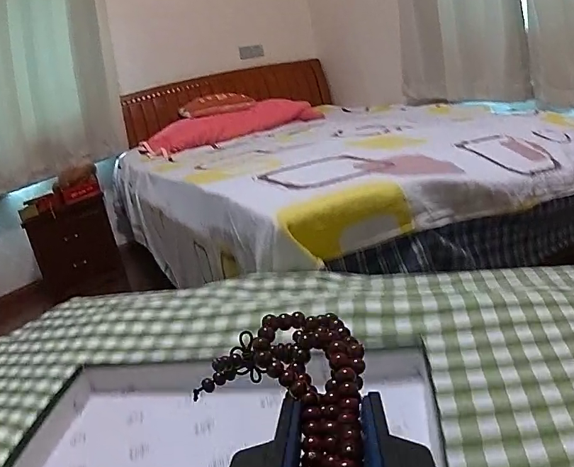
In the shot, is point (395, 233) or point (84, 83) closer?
point (395, 233)

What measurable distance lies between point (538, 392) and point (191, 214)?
838mm

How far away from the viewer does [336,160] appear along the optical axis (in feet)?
3.15

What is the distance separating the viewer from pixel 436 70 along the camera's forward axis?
1936 millimetres

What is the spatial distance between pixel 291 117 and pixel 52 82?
4.550 ft

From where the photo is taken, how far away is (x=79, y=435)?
1.097 ft

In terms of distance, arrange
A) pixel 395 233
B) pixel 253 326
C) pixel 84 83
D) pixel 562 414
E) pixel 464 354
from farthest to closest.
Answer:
1. pixel 84 83
2. pixel 395 233
3. pixel 253 326
4. pixel 464 354
5. pixel 562 414

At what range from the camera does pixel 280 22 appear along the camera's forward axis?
2775mm

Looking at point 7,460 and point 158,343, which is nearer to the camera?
point 7,460

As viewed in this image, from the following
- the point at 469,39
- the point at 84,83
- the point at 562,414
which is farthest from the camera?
the point at 84,83

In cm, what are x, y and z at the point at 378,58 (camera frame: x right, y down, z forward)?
(51.3, -106.0, 241.6)

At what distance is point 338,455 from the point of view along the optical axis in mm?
97

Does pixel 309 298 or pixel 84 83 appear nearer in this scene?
pixel 309 298

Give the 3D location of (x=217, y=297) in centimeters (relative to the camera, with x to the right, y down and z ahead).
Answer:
(-9.2, 8.1, 55.9)

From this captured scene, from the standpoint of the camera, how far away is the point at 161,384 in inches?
15.04

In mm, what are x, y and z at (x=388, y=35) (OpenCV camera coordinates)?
(546, -1156, 2267)

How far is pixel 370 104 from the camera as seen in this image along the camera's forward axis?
2611mm

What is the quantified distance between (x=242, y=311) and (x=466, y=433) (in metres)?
0.30

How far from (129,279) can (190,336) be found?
185.5 centimetres

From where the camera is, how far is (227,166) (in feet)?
3.92

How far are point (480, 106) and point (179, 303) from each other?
1.76m

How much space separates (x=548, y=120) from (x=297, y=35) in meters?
2.01

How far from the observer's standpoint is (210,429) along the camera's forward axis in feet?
1.05
